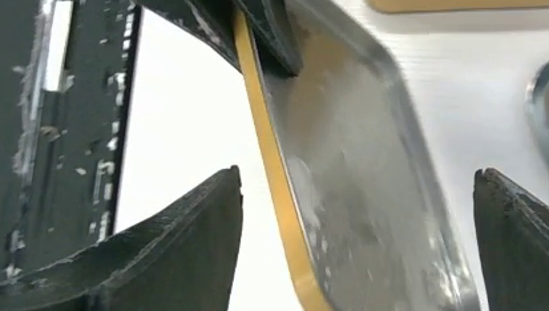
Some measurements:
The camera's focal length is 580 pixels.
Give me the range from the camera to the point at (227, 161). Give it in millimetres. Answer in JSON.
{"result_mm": 418}
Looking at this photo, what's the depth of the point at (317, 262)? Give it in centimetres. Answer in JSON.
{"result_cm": 19}
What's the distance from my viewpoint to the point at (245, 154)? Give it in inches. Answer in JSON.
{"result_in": 16}
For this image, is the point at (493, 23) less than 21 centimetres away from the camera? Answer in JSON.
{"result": false}
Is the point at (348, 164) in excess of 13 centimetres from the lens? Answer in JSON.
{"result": true}
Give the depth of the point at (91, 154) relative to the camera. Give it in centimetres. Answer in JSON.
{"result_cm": 44}
